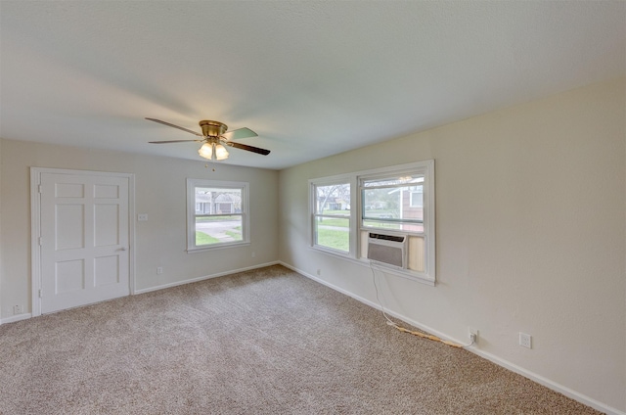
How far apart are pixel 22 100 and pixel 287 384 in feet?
10.2

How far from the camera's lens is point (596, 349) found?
1615 millimetres

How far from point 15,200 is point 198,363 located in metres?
3.23

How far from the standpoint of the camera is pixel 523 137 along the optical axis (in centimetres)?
189

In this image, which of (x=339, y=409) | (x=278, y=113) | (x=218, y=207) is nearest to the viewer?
(x=339, y=409)

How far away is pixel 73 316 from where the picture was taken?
116 inches

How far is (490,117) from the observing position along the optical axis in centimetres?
207

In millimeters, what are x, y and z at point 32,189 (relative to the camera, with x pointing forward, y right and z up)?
(2939, -3682, 238)

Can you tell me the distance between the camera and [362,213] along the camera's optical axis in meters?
3.46

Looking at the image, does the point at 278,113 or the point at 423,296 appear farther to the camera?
the point at 423,296

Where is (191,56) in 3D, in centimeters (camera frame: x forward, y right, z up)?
(125, -68, 84)

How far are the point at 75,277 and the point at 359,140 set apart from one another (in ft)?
14.7

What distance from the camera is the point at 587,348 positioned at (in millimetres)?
1647

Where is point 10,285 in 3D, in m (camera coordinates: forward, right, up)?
(2.85, -3.86, -0.99)

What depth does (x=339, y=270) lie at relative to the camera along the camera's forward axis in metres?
3.76

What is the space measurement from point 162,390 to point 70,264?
2.74 meters

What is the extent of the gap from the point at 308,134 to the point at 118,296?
12.6ft

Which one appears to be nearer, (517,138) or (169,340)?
(517,138)

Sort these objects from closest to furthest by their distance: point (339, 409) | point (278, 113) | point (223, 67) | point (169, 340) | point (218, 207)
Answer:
point (223, 67) < point (339, 409) < point (278, 113) < point (169, 340) < point (218, 207)

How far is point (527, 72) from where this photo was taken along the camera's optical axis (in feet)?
4.74

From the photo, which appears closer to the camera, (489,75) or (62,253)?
(489,75)

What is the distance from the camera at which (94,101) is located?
1.77 metres

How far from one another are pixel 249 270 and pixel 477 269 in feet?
13.5
